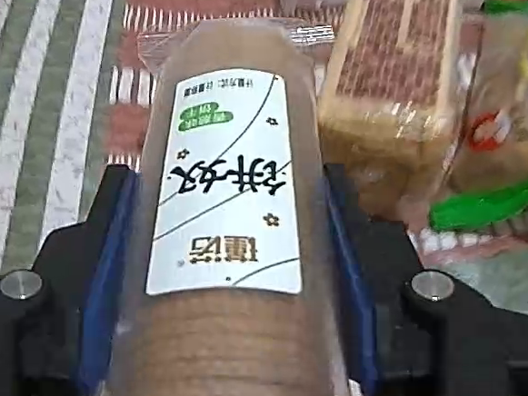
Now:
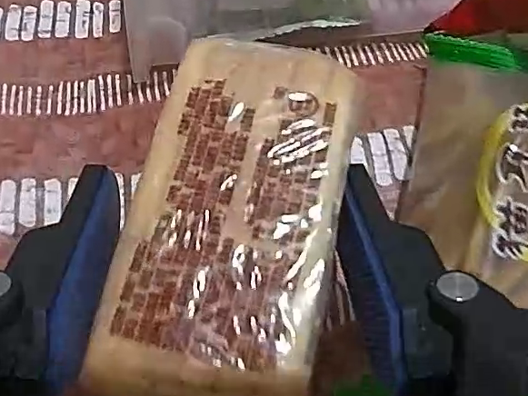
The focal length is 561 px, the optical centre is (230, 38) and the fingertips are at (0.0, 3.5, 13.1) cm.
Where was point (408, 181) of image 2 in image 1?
[473, 82]
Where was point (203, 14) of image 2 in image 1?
out of view
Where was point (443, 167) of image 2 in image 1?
[498, 66]
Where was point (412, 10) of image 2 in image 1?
out of view
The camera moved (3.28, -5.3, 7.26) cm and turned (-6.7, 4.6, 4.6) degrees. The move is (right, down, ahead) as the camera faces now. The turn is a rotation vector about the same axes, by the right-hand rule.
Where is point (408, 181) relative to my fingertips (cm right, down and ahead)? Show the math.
Match in image 1: (473, 82)
Lens distortion: large, but it has little effect on this depth
With the camera's turn undone = (473, 82) rotated by (6.7, -4.6, -4.6) degrees = (421, -1)
Disparity in y = -1 - 181 = -182 px
Pixels from centre = -1 - 38 = -39 px
Depth = (focal length * move down - pixels from centre * move ahead) / disparity = (561 * (-5.3) - (-39) * 7.26) / (-182) = (-2973.3 - (-283.14)) / (-182) = -2690.16 / (-182) = 14.8 cm
Right of the camera: about 5.0 cm
Down from the camera: about 4.0 cm
From the fingertips = (right, down, depth) - fingertips = (5.0, 4.0, 14.8) - (0.0, 3.5, 13.1) = (5.0, 0.5, 1.7) cm
If I closed now, would that point be between the fingertips? no
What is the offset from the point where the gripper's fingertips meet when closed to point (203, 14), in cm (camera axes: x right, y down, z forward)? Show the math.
Match in image 1: out of view, so can't triangulate
Depth by eye: about 16.3 cm
Right of the camera = (x - centre x) * depth / focal length = (203 - 230) * 16.3 / 561 = -0.8 cm
Down from the camera = (y - centre y) * depth / focal length = (14 - 38) * 16.3 / 561 = -0.7 cm
From the fingertips = (right, down, depth) - fingertips = (-0.8, -0.7, 16.3) - (0.0, 3.5, 13.1) = (-0.8, -4.2, 3.2) cm
If I closed now, would that point be between the fingertips? no
